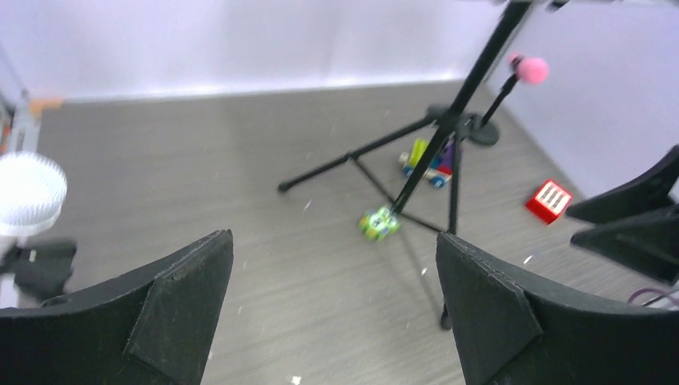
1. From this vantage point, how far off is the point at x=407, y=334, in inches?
21.3 inches.
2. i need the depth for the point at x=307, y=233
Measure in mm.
610 millimetres.
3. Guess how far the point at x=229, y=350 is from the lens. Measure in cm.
47.4 centimetres.
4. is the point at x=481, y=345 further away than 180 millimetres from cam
No.
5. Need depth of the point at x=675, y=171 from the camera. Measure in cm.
33.6 centimetres.
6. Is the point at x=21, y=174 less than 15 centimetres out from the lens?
No.
